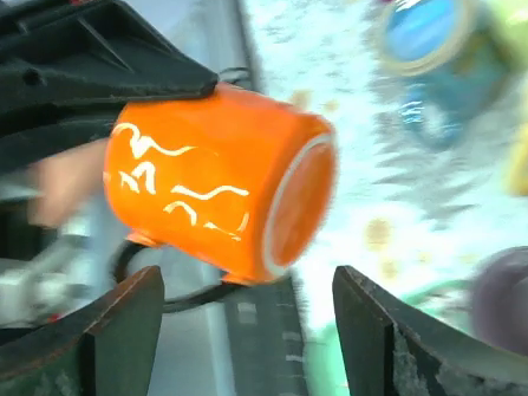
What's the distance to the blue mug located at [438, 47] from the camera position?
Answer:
~14.0 in
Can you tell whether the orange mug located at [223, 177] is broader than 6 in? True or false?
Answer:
false
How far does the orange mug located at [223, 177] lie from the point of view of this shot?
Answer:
~7.1 in
